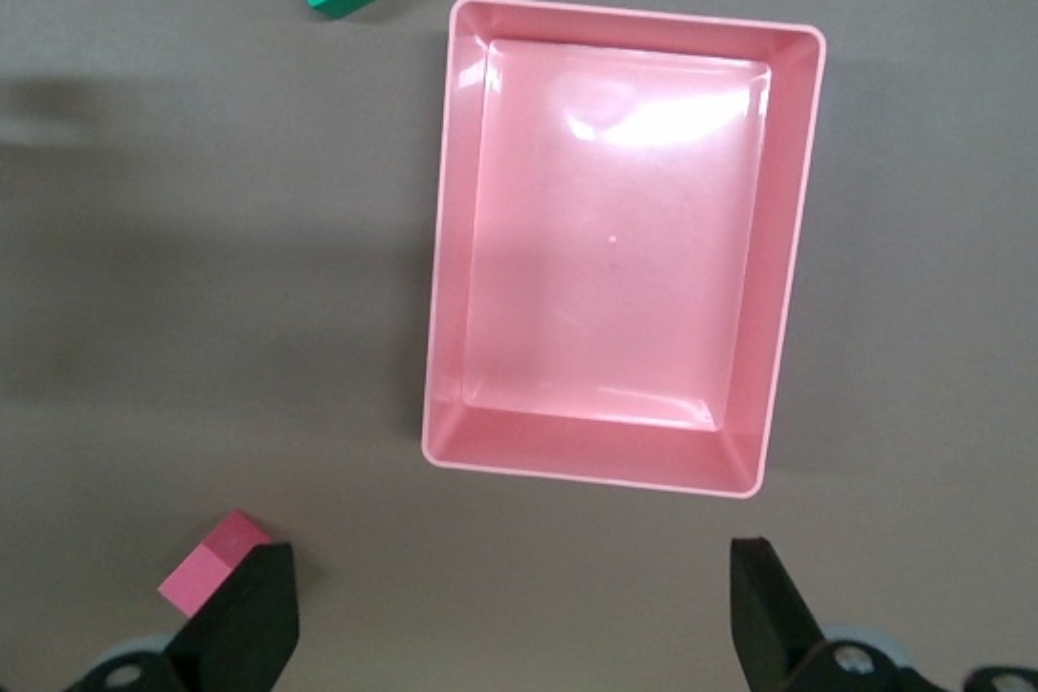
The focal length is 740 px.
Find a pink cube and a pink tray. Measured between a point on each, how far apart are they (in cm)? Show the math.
Pink cube: at (220, 553), depth ~ 59.7 cm
Pink tray: at (627, 148), depth ~ 57.7 cm
Difference in the image plane ~ 46.2 cm
Depth difference = 59.7 - 57.7 = 2.0 cm
Straight-line distance = sqrt(difference in the image plane**2 + depth difference**2) = sqrt(46.2**2 + 2.0**2) = 46.2 cm
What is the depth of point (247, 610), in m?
0.126
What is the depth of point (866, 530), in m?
0.623
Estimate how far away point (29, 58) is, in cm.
58.8
